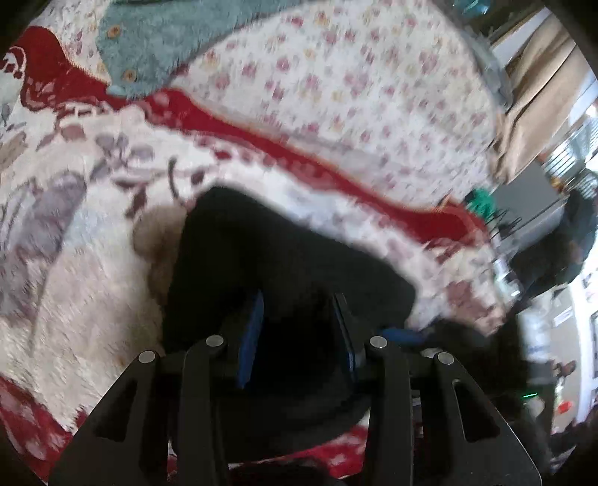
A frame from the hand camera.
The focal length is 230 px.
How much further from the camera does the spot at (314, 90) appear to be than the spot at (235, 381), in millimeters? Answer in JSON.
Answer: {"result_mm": 288}
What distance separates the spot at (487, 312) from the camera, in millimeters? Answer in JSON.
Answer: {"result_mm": 386}
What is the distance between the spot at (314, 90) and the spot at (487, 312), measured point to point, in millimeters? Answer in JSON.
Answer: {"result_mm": 608}
